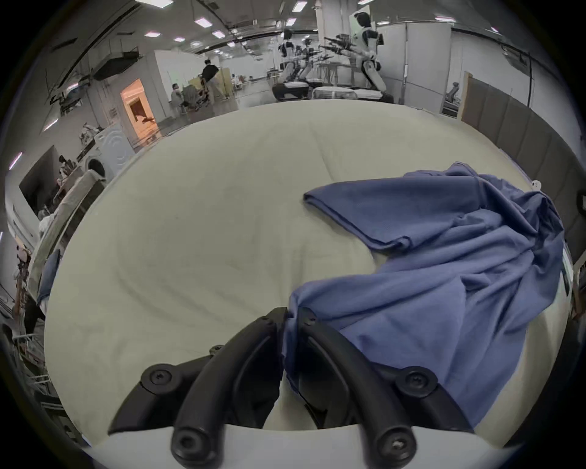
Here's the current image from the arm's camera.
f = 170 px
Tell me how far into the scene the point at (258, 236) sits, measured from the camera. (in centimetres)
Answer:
In camera coordinates, the point at (258, 236) has a depth of 17.0 centimetres.
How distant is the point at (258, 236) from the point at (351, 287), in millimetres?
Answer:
From the point at (351, 287) to the point at (258, 236) it is 102 millimetres.
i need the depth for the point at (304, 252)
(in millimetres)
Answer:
Looking through the camera, the point at (304, 252) is about 153 millimetres away.
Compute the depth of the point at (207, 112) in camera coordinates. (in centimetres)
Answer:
Relative to the camera, the point at (207, 112) sits at a depth of 360.0 centimetres.
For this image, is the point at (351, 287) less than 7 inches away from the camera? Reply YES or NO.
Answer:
YES
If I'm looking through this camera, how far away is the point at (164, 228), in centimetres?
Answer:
From the lens, the point at (164, 228) is about 19.6 centimetres away.
